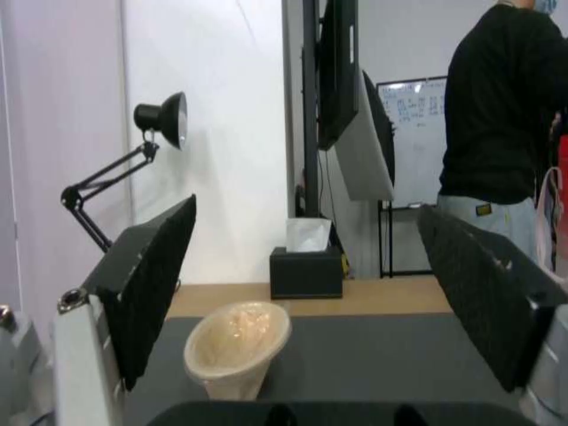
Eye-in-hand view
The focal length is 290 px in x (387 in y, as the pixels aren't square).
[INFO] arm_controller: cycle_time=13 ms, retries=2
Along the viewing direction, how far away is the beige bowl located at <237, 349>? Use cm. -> 50.4 cm
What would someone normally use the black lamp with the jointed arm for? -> It is used to shine light on a work area, such as a desk.
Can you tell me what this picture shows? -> A robot gripper's open jaws frame a dark tabletop with a tilted cream-coloured bowl or cup, with a tissue box, a black desk lamp, monitors and a person in a black top behind it.
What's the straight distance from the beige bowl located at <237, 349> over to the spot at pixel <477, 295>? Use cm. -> 46.1 cm
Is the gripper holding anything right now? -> No, it doesn't appear to be.
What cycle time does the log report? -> 13 ms
